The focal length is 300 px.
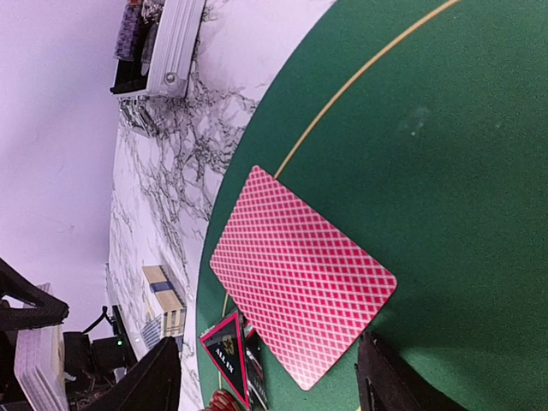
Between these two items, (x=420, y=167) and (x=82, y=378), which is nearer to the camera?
(x=420, y=167)

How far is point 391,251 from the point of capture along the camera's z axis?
3.48 inches

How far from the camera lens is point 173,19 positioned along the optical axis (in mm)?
188

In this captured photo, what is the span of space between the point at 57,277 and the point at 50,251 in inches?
2.98

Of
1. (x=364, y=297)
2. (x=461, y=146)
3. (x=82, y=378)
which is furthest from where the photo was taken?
(x=82, y=378)

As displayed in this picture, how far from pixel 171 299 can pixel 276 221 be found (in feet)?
0.486

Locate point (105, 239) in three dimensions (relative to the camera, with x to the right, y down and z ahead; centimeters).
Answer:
(-35.5, 7.9, 58.1)

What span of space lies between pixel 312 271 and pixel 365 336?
33mm

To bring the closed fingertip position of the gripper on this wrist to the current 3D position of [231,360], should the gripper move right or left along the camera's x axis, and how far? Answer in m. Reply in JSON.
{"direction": "left", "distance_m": 0.021}

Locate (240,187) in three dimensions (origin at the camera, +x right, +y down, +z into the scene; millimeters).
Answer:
(-14, -8, 155)

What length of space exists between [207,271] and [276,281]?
0.075 m

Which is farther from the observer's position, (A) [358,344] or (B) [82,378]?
(B) [82,378]

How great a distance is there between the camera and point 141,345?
38.1cm

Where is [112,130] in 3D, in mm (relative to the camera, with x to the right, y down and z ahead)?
(-289, -136, 490)

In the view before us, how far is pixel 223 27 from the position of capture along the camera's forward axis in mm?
177

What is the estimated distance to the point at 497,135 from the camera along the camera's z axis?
0.061 meters

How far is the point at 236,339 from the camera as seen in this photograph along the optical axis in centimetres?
14.3

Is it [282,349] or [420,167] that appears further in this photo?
[282,349]

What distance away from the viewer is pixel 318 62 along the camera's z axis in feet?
0.364

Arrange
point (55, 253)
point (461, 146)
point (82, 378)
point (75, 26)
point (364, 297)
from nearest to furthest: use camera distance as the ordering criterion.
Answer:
point (461, 146) < point (364, 297) < point (82, 378) < point (75, 26) < point (55, 253)

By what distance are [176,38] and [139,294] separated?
0.310 meters

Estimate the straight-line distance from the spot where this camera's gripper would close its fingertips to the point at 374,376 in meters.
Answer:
0.036

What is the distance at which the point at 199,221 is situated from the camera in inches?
7.88

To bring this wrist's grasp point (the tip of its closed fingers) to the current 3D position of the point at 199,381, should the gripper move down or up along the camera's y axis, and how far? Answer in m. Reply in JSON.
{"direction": "down", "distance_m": 0.097}

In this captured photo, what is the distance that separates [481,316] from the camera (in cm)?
6.4

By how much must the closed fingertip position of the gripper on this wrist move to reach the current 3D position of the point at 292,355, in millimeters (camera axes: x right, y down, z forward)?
(10, 14, 22)

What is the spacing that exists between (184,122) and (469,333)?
22.3 cm
